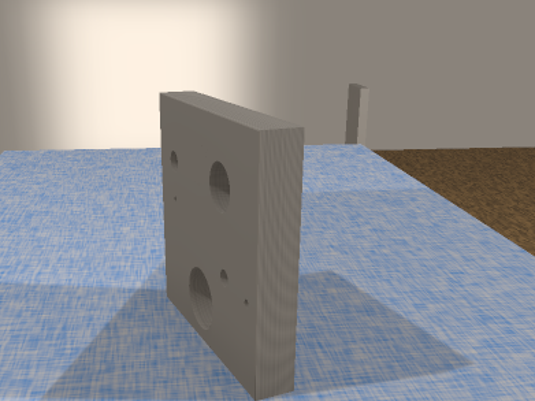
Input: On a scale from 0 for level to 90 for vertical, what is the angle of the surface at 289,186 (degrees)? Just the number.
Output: 90
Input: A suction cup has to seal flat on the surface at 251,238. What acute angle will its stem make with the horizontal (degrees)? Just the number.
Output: 0
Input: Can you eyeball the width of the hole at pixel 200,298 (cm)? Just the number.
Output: 4.2
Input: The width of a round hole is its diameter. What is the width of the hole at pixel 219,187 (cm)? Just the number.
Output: 3.0
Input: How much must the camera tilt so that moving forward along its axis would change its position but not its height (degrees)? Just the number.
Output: 16
